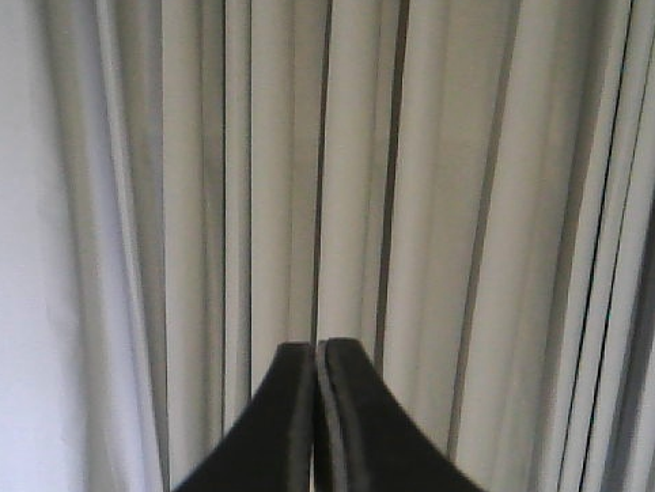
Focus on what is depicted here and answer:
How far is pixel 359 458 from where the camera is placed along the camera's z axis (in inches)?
3.13

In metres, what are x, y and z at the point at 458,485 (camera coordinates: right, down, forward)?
(0.014, 0.026, 0.074)

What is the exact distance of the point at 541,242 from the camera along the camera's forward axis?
105.4 cm

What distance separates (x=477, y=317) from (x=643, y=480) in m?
0.417

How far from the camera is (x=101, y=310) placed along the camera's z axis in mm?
1058

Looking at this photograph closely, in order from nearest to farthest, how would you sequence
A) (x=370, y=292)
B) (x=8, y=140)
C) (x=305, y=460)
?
(x=305, y=460) < (x=8, y=140) < (x=370, y=292)

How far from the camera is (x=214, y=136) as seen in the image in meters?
1.023

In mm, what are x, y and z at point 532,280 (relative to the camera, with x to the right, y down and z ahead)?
(326, 55, 1081)

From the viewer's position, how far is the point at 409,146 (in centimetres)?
100.8

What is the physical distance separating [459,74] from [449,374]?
19.71 inches

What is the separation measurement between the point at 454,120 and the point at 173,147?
426 mm

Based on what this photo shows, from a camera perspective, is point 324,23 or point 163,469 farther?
point 163,469

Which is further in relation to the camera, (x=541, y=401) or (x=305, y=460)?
(x=541, y=401)

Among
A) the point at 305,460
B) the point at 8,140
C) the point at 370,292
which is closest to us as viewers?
the point at 305,460

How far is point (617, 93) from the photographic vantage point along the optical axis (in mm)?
972

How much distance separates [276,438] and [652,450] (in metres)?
1.265

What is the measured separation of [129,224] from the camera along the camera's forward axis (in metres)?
1.035

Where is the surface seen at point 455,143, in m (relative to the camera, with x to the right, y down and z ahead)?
(0.197, -0.158, 1.029)

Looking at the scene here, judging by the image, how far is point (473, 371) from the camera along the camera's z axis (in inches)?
45.01

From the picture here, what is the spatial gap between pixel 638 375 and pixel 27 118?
101.4 centimetres

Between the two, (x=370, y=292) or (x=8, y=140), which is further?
(x=370, y=292)

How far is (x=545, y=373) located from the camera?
111.5 cm

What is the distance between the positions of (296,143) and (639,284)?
0.588m
